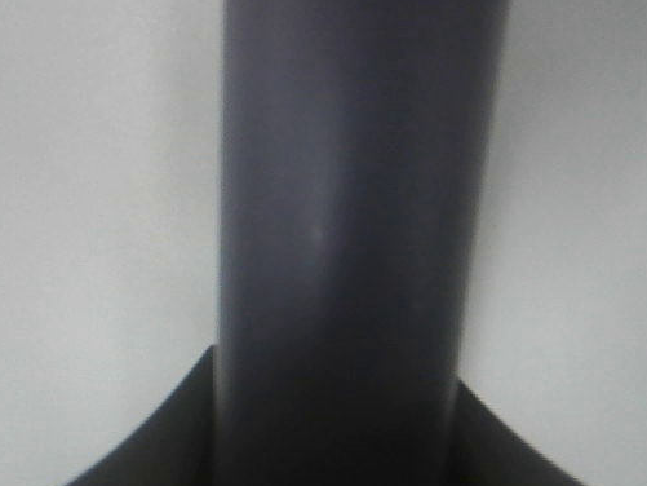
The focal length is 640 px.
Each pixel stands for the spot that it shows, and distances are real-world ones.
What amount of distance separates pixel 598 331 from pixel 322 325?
0.14m

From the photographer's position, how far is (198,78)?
0.531ft

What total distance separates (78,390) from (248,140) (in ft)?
0.52

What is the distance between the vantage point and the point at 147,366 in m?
0.20

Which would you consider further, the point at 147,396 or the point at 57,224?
the point at 147,396

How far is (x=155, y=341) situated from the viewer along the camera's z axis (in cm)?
19.8

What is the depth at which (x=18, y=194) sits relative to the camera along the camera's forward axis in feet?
0.58

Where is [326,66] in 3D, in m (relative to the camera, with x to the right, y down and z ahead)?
(0.000, -0.020, 0.072)

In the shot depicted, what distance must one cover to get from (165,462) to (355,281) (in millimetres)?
31

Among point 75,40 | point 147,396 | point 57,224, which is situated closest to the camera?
point 75,40

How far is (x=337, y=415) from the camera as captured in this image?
8.2cm

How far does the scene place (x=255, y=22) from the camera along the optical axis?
0.07m

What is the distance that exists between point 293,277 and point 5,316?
14.9 centimetres

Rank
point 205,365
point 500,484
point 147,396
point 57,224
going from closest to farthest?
point 500,484
point 205,365
point 57,224
point 147,396

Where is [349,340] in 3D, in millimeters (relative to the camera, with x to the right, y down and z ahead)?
(3, 12, 80)

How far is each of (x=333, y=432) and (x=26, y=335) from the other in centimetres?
14.8

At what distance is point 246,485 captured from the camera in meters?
0.09

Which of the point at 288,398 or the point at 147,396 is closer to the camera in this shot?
the point at 288,398

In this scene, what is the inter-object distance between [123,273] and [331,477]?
4.79 inches

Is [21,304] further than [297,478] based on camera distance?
Yes

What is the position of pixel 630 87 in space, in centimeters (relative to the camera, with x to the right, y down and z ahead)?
(7.7, -3.9, 16.2)

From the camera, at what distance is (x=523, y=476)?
0.08 m

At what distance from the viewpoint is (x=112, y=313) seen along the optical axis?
0.19 meters
